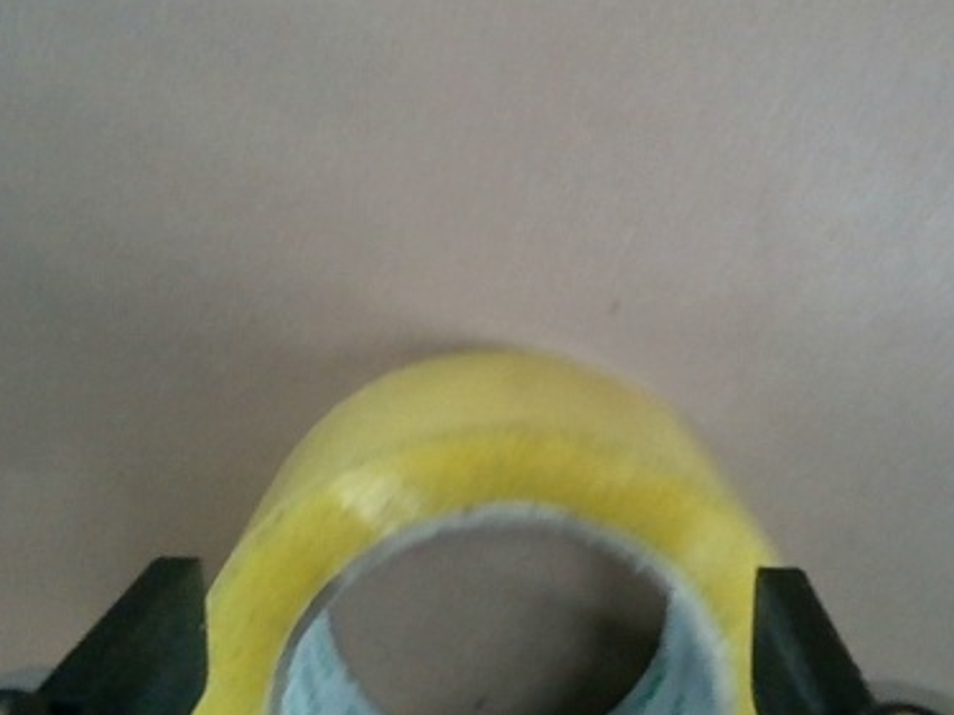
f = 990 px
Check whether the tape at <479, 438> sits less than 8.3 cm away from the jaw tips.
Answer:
Yes
